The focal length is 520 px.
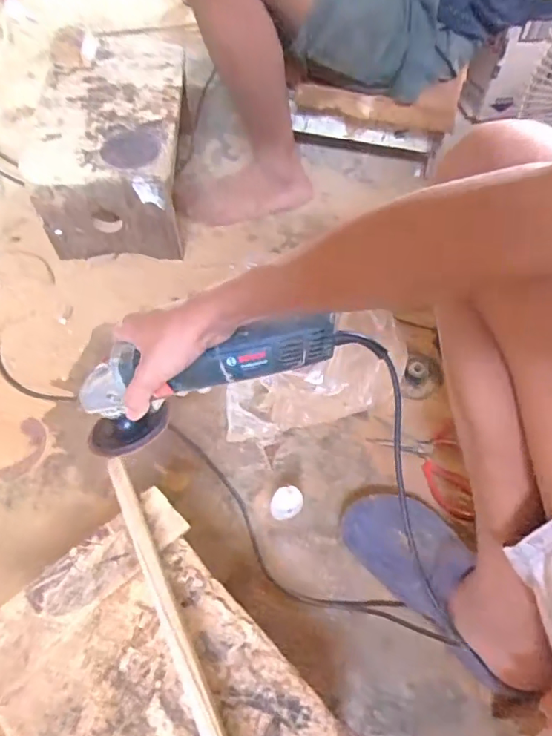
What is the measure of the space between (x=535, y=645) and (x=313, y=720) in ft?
0.793

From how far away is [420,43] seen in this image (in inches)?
33.71

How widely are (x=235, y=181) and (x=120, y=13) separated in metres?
0.848

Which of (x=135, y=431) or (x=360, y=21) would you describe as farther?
(x=360, y=21)

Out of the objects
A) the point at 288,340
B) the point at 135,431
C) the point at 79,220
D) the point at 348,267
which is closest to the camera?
the point at 348,267

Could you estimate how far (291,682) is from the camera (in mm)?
469

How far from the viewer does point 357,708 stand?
23.46 inches

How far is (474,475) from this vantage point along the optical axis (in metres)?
0.483

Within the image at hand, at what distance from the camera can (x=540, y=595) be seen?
0.450 metres

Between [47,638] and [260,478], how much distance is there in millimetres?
336

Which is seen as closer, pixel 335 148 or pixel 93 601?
pixel 93 601

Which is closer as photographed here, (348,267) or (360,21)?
(348,267)

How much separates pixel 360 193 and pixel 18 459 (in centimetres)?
80.0

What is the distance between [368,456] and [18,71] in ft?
3.983

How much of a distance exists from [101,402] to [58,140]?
51.1cm

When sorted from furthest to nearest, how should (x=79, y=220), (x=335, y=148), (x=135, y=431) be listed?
(x=335, y=148), (x=79, y=220), (x=135, y=431)

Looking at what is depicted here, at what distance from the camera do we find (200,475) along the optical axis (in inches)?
29.18

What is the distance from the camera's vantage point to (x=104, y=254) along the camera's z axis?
2.991 feet

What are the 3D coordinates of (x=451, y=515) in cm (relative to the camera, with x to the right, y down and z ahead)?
(23.9, 20.0, 70.7)

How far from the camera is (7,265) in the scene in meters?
0.911

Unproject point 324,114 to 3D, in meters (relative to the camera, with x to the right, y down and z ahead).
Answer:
(0.090, -0.471, 0.966)

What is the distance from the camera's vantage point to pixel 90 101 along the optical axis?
868mm

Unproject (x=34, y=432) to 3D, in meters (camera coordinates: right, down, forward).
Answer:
(-0.357, 0.095, 0.766)
